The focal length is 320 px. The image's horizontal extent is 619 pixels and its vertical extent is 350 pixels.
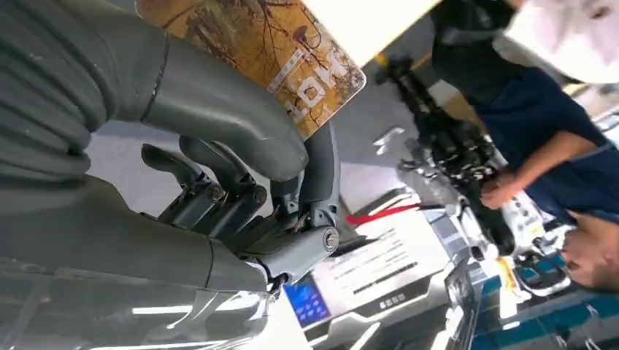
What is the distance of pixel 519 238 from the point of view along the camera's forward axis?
171.4cm

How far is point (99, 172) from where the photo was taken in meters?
1.814

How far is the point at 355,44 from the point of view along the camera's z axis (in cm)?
54.9

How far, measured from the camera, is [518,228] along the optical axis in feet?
5.634
